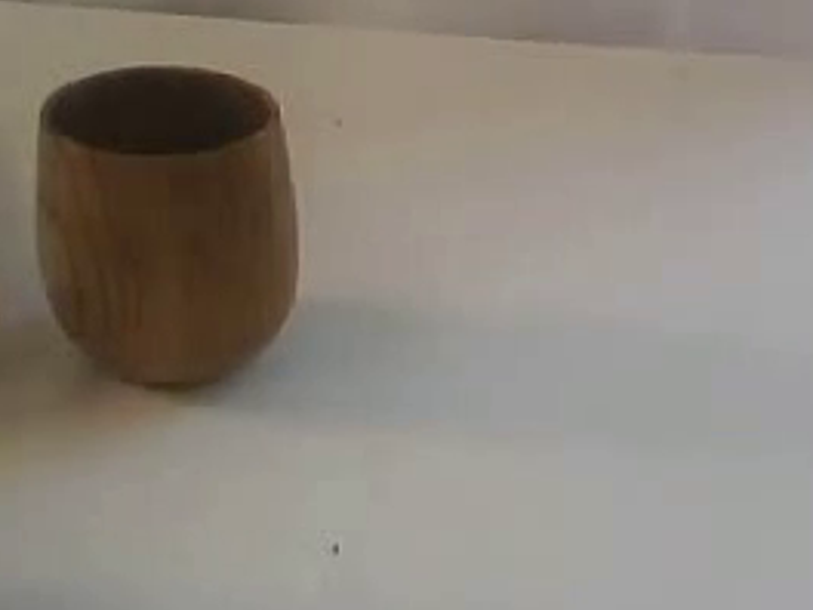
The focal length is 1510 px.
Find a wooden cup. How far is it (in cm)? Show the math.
Location: (167, 229)
Endpoints: (167, 69), (167, 383)
Size in pixels = 383 - 69 = 314 px
Real size ≈ 9.4 cm
Depth = focal length · real size / size in pixels = 1510 · 9.4 / 314 = 45.2 cm
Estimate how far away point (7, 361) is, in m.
0.474
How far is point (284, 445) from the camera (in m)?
0.444
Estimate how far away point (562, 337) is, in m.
0.502
